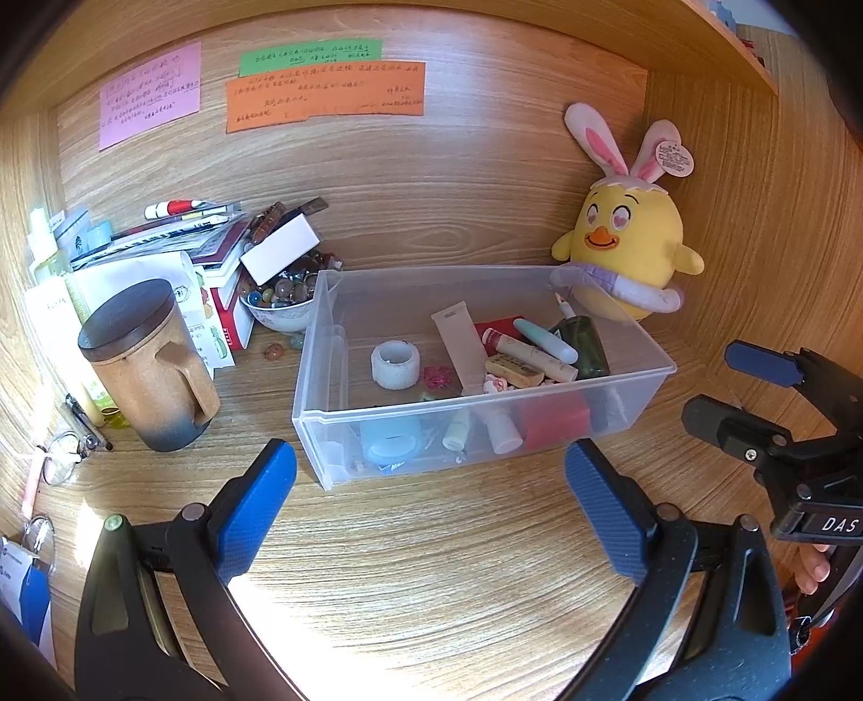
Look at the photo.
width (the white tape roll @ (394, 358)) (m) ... 0.038
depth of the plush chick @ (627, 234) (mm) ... 298
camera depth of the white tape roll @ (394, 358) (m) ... 0.277
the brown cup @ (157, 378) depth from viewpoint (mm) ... 166
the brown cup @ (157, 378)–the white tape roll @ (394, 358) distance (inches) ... 7.4
